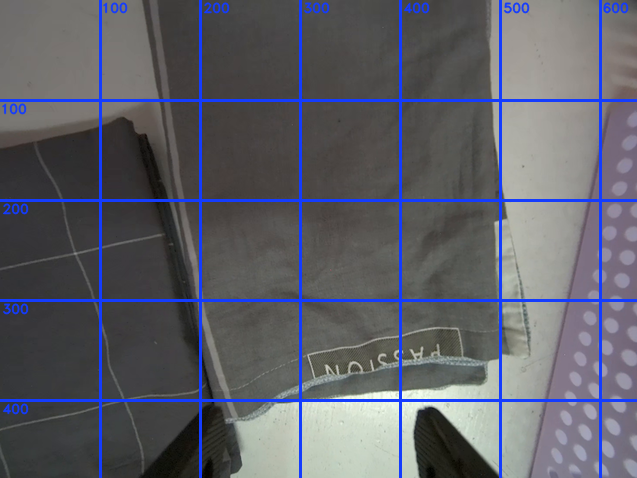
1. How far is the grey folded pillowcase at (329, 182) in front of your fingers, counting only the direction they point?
That'd be 12.7 centimeters.
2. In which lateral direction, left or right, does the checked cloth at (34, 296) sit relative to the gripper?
Looks like left.
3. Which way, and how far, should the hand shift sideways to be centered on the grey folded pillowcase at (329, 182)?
It comes to 0.8 centimeters to the right.
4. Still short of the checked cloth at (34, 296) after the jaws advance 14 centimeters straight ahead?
no
